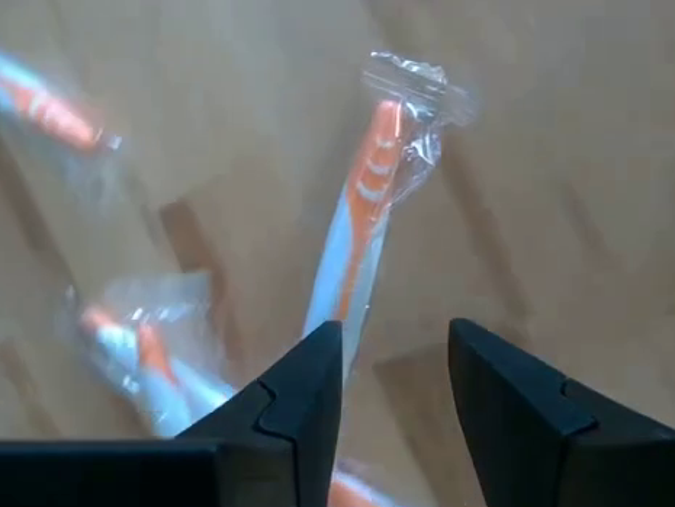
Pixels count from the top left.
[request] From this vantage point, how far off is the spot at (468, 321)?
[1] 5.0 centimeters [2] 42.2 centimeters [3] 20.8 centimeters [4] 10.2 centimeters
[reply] 4
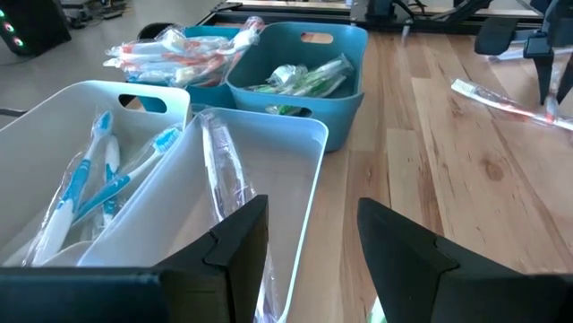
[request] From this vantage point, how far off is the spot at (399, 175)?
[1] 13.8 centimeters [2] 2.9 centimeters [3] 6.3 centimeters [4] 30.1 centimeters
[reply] 4
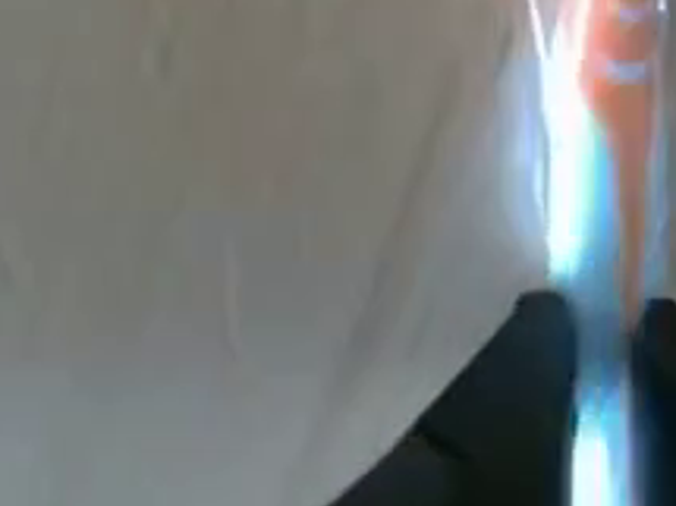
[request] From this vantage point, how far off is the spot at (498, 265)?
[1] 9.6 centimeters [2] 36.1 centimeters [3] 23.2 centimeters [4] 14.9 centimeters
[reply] 1
